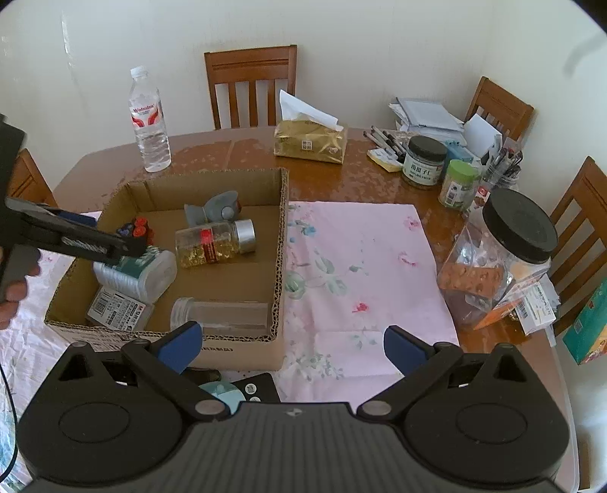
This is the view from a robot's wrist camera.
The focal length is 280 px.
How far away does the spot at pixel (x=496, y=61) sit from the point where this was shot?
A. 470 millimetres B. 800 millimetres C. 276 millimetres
B.
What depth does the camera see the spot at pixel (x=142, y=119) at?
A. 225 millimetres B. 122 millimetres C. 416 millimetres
C.
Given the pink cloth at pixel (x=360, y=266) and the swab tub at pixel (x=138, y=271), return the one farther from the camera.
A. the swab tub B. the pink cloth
B.
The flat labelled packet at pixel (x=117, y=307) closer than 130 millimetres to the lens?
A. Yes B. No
B.
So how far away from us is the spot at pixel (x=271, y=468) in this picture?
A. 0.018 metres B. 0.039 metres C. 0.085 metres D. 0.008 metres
B.
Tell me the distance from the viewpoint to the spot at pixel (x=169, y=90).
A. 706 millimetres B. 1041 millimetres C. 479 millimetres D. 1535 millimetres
B.
